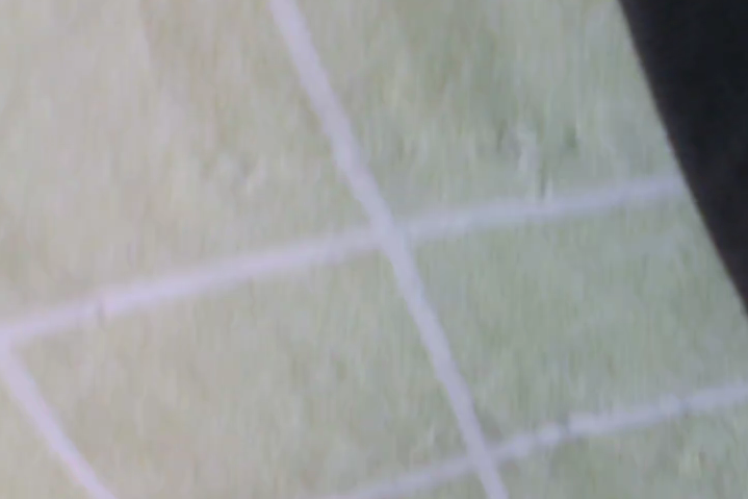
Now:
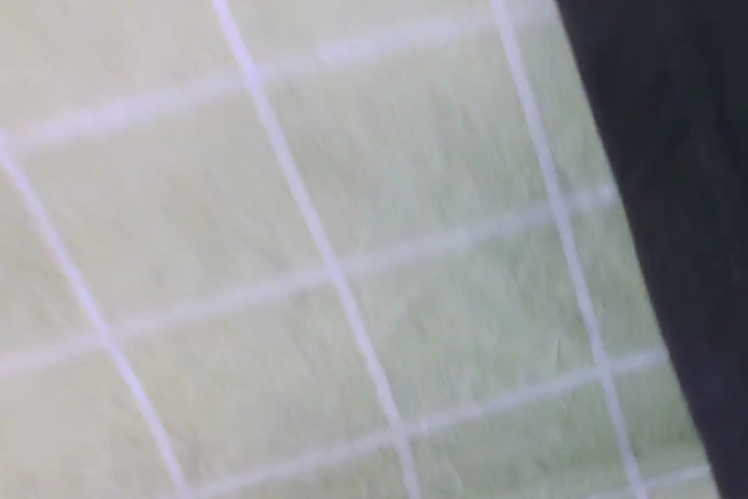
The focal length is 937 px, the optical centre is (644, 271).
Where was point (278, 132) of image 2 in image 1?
[32, 395]
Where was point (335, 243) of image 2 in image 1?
out of view
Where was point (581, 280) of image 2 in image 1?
out of view
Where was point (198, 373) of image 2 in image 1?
out of view
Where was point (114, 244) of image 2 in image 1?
out of view
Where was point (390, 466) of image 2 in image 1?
out of view
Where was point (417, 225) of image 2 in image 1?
[273, 498]
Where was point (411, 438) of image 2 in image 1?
out of view
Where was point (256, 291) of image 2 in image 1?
out of view
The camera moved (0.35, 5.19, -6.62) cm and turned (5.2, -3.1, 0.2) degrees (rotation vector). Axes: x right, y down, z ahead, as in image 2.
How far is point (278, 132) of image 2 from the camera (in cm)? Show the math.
Same point in image 1: (32, 395)
Lens distortion: small
Without the rotation = (32, 395) rotated by (-5.2, 3.1, -0.2) degrees = (93, 479)
Disparity in y = 479 - 132 = 347 px
Pixels from centre = 479 - 271 = 208 px
Depth = (focal length · move down - pixels from centre · move ahead) / disparity = (937 · 5.19 - 208 · (-6.62)) / 347 = (4863.03 - (-1376.96)) / 347 = 6239.99 / 347 = 18.0 cm
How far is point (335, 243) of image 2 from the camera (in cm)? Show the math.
Same point in image 1: out of view, so can't triangulate
Depth by eye ≈ 19.2 cm
